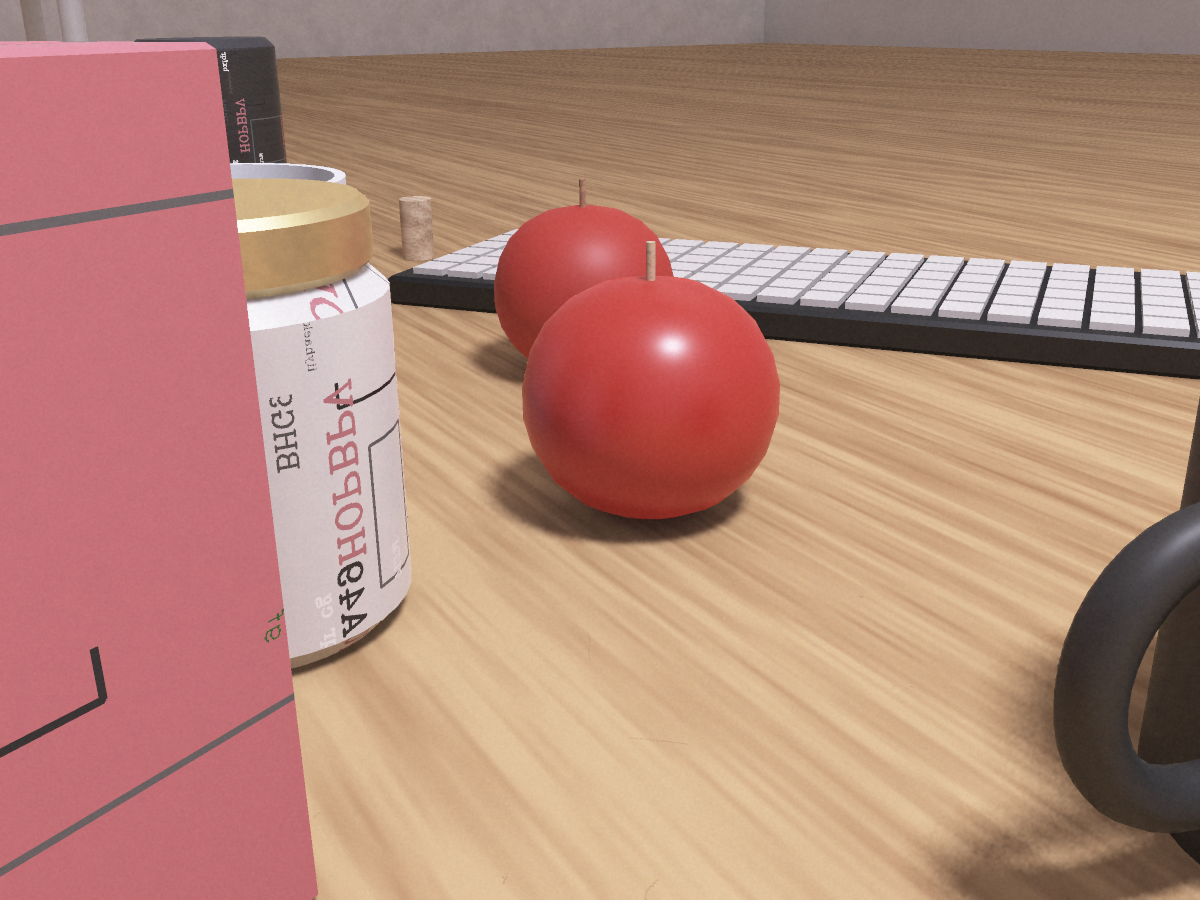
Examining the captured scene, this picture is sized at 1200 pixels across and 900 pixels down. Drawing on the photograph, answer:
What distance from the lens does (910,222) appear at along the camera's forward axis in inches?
30.04

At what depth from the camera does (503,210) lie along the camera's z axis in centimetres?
82.9

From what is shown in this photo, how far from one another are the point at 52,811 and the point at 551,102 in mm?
1738

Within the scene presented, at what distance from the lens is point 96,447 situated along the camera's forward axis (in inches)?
5.47

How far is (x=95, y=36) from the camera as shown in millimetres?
3382

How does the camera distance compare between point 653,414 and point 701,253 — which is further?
point 701,253

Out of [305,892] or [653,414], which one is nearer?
[305,892]

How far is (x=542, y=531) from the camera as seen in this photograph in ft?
1.045

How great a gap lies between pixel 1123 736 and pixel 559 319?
0.601 ft

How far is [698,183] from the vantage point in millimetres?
944

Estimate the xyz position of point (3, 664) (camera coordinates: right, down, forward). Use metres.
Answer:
(-0.068, 0.025, 0.134)

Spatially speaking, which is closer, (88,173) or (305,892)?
(88,173)

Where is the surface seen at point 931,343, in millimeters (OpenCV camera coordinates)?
(133, -43, 471)

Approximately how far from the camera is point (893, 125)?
4.520 feet

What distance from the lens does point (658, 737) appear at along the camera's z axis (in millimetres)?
228

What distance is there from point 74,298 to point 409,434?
0.260m

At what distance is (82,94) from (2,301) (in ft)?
0.080
